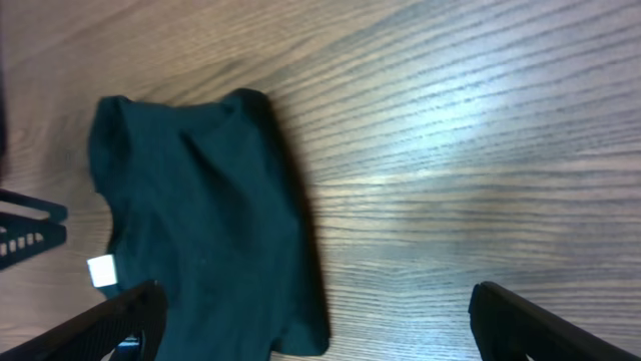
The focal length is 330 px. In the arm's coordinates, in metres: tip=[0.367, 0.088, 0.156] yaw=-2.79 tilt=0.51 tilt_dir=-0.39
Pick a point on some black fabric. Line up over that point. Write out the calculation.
Black fabric: at (192, 171)
Spot straight below the gripper: (401, 206)
Offset right in the picture ≈ -0.176 m
Offset up in the picture ≈ 0.023 m
Picture right, in the arm's axes = (cos(yaw), sin(yaw)) = (cos(-2.79), sin(-2.79)) = (-0.939, -0.344)
Picture up, in the arm's axes = (-sin(yaw), cos(yaw)) = (0.344, -0.939)
Move = offset right × picture right + offset up × picture up = -0.176 × (-0.939, -0.344) + 0.023 × (0.344, -0.939) = (0.173, 0.039) m
Target = tip + move = (0.367, 0.088) + (0.173, 0.039) = (0.540, 0.127) m
Distance to move = √(0.173² + 0.039²) = 0.177 m
Lined up to begin with (within 0.02 m)? 0.177 ≥ 0.02, so no
